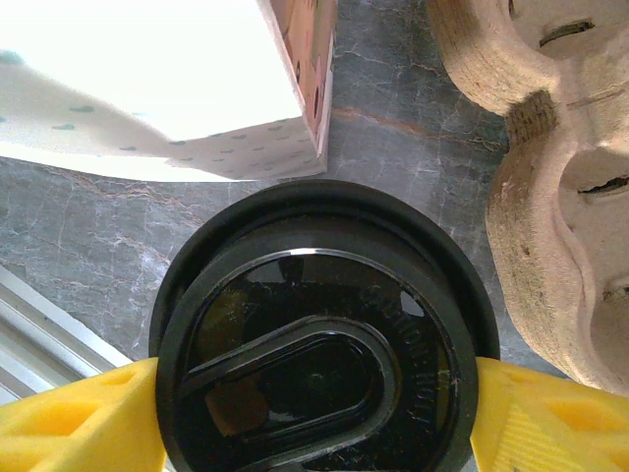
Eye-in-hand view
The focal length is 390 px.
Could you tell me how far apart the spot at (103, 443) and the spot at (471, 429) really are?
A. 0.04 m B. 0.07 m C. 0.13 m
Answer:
B.
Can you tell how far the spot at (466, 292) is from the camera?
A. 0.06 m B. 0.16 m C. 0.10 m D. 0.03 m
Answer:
C.
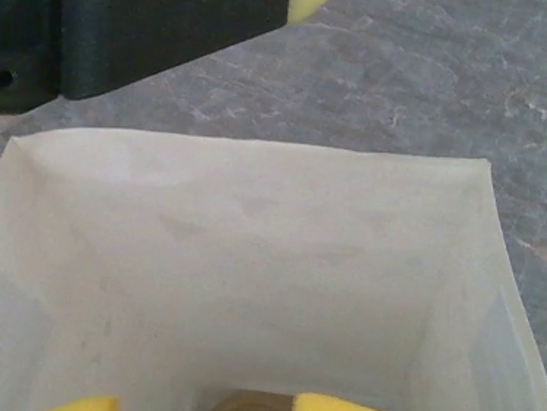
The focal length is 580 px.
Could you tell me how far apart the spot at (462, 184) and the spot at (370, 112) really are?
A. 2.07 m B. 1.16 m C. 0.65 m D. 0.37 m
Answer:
D.
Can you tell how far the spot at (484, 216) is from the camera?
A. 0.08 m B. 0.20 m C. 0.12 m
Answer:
C.
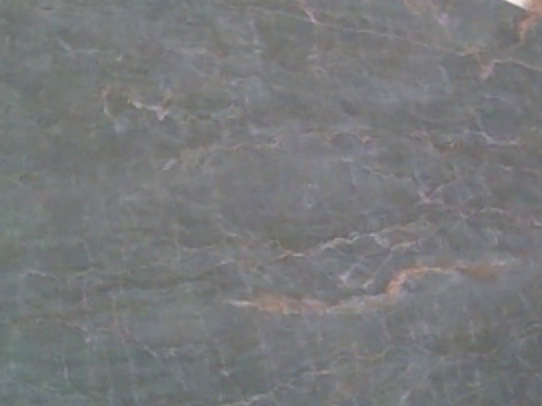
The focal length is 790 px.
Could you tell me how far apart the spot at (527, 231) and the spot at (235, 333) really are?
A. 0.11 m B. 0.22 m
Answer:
B.
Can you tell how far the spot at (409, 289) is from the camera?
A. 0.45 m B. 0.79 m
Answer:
A.
